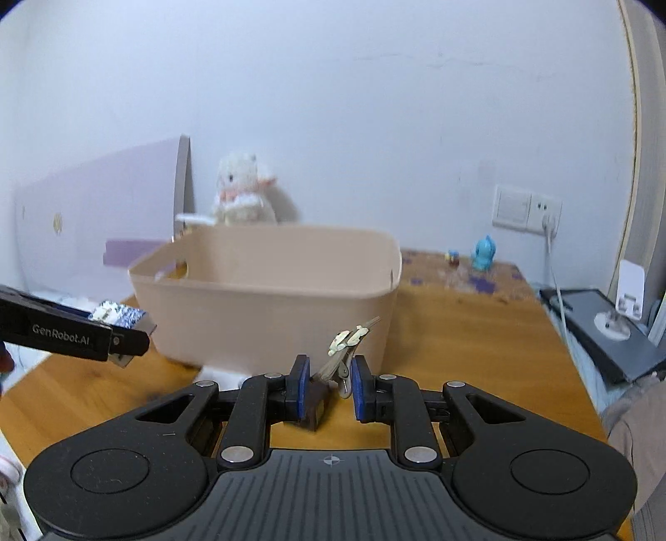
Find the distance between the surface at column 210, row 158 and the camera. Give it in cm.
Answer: 73.9 cm
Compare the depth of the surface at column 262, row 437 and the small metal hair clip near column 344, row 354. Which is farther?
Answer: the small metal hair clip near column 344, row 354
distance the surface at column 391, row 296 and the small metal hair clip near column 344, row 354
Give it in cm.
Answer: 13.7 cm
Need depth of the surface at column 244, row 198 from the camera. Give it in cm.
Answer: 63.8 cm
